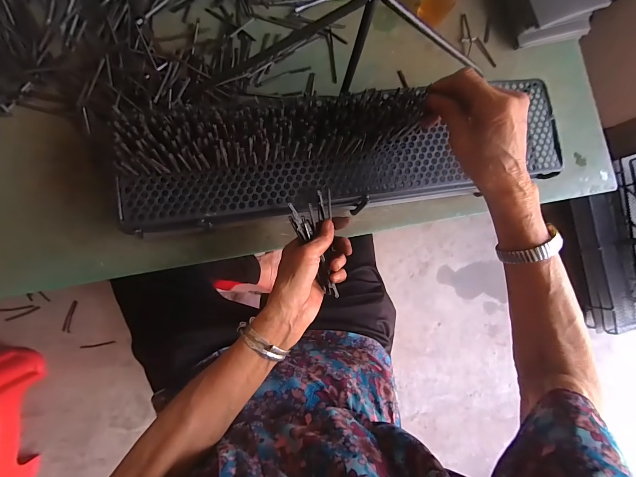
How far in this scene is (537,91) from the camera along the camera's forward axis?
436 mm

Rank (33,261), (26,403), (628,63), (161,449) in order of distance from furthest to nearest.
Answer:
(628,63) > (26,403) > (33,261) > (161,449)

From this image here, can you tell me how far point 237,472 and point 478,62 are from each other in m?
0.702

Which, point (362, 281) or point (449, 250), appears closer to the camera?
point (362, 281)

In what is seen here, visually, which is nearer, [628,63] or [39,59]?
[39,59]

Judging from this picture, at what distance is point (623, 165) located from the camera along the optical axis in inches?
47.71

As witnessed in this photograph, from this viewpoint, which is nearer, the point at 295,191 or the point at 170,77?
the point at 295,191

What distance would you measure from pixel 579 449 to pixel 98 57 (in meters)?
0.705

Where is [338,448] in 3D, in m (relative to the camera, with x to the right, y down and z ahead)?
(0.018, 0.185, 0.259)

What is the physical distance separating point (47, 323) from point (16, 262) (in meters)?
0.670

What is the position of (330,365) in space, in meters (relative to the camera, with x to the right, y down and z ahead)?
(0.018, 0.176, 0.410)

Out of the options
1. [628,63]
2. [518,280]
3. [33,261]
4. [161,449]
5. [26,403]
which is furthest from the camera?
[628,63]

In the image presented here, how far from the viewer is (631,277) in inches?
44.76

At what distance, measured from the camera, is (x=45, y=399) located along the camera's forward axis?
0.861m

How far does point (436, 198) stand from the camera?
0.498m

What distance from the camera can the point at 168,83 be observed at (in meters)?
0.434

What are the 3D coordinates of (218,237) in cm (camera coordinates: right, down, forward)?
(-14.8, -0.1, 43.8)

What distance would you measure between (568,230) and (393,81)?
1154 mm

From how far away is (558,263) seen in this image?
1.004 feet

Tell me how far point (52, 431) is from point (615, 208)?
2209 mm

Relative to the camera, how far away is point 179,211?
0.359 metres

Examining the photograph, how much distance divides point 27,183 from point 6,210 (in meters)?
0.047

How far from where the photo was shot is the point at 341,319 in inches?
20.63
